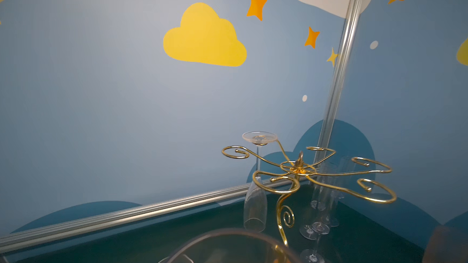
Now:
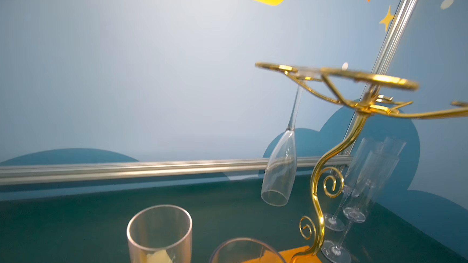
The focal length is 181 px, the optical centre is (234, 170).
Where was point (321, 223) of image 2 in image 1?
[285, 247]
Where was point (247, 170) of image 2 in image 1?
[234, 195]
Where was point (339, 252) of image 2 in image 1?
[315, 259]
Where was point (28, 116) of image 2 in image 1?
[45, 186]
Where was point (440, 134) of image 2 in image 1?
[386, 145]
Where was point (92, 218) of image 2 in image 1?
[105, 262]
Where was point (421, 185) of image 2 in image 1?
[381, 188]
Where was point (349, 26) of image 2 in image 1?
[302, 68]
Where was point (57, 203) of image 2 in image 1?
[73, 254]
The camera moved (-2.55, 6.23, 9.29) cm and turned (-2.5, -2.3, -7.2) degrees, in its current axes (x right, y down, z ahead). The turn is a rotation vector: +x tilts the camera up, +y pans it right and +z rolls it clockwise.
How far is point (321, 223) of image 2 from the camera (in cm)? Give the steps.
Match in image 1: (285, 247)
Lens distortion: small, but non-square pixels can throw off triangulation
Depth by eye ~ 24.0 cm
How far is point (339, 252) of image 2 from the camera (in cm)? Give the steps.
Match in image 1: (315, 259)
Lens distortion: small, but non-square pixels can throw off triangulation
Depth by eye ~ 43.1 cm
